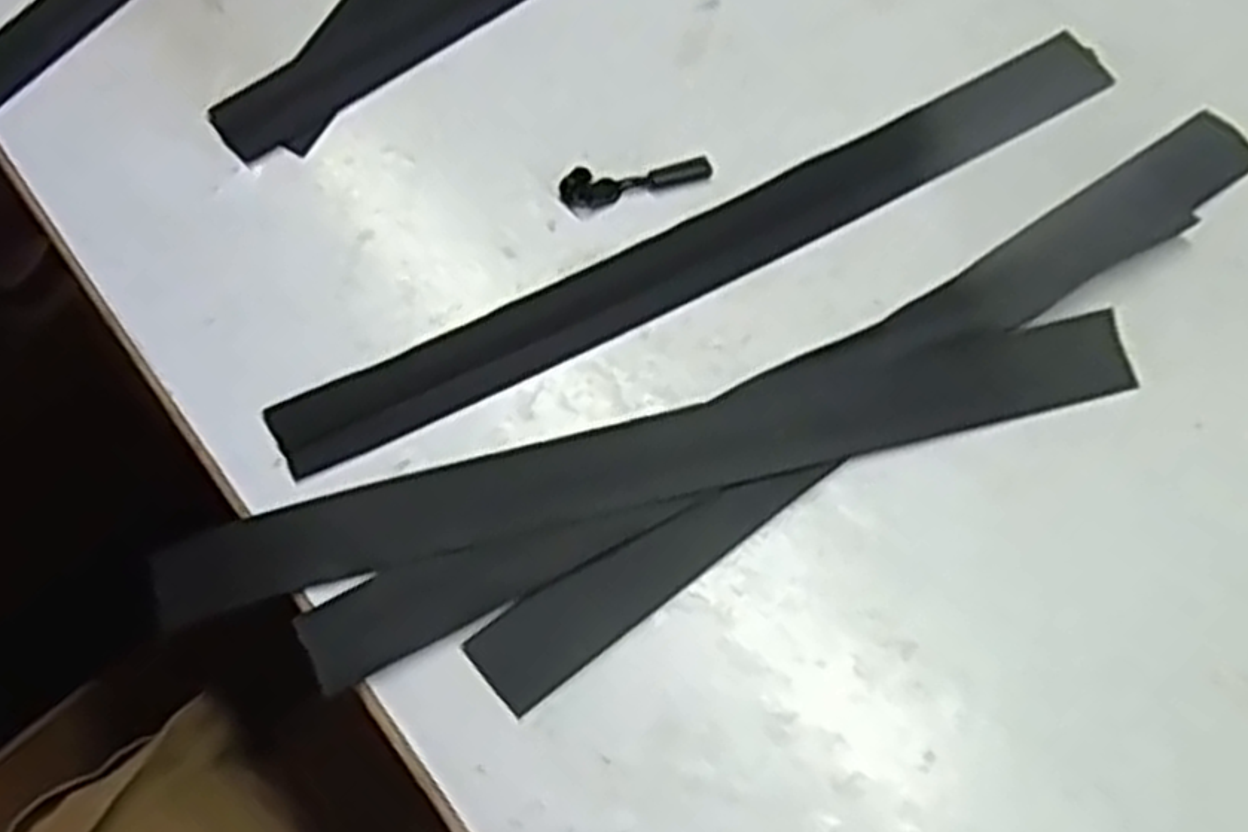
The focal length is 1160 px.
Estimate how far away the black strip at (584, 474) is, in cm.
41.0
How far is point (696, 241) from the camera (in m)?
0.440
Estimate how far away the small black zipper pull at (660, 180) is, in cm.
44.9
